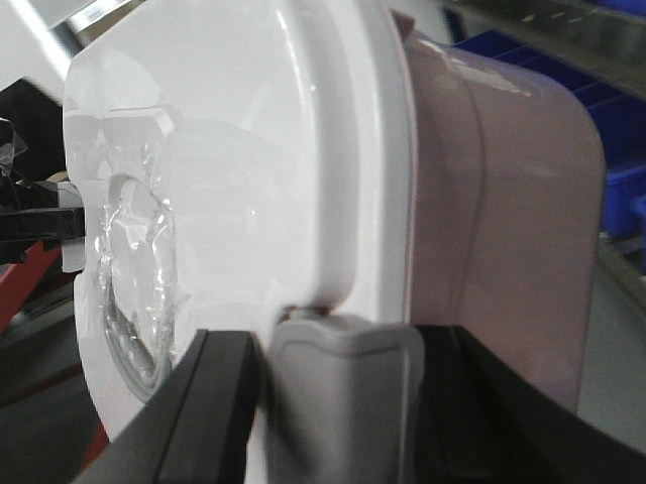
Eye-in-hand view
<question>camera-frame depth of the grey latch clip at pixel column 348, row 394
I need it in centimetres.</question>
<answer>Around 8.4 centimetres.</answer>
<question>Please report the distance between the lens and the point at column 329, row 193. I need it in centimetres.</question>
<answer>9.4 centimetres from the camera.</answer>
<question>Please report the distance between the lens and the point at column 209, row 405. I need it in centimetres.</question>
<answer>I'd estimate 7.9 centimetres.</answer>
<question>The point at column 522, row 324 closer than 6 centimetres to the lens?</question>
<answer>No</answer>
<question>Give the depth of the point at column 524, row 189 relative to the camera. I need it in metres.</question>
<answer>It's about 0.129 metres away.</answer>
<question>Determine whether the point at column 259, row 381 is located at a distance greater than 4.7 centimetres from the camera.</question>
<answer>Yes</answer>
